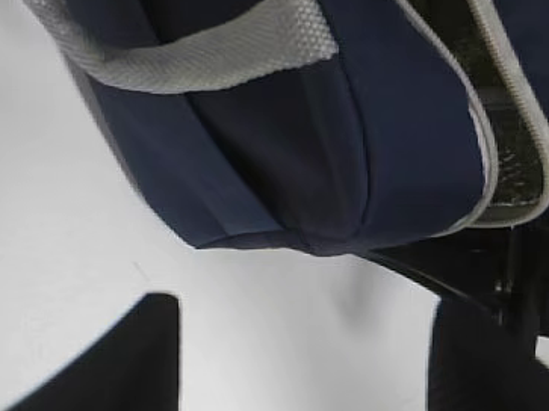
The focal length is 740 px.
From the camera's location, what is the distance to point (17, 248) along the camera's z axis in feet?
1.195

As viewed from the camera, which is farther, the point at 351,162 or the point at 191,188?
the point at 191,188

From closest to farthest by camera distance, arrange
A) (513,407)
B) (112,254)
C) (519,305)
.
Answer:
(513,407) < (519,305) < (112,254)

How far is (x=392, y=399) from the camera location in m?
0.430

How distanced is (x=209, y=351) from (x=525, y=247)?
195mm

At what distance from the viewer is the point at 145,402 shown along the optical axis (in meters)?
0.098

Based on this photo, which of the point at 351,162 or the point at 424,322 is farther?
the point at 424,322

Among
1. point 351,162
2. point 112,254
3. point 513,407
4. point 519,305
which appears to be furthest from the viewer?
point 112,254

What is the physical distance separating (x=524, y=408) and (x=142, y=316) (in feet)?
0.171

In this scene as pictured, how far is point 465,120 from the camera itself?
0.618 feet

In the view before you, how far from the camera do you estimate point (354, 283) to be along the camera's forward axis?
423 millimetres

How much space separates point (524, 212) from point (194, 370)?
22.4 centimetres

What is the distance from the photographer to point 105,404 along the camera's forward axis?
0.084m

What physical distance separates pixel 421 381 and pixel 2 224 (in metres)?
0.246

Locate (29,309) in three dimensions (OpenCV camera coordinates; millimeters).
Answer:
(-118, 50, 366)

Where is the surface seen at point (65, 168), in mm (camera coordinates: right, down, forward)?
(-103, -19, 371)

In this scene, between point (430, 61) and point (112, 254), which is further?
point (112, 254)

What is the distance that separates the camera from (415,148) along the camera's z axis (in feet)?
0.598

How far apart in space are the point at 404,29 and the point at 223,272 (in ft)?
0.792

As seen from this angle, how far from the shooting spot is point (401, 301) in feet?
1.418

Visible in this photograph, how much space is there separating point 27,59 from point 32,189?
0.063 meters

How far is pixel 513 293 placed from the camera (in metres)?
0.257

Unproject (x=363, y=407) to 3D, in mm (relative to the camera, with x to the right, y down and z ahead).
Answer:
(50, 113, 424)
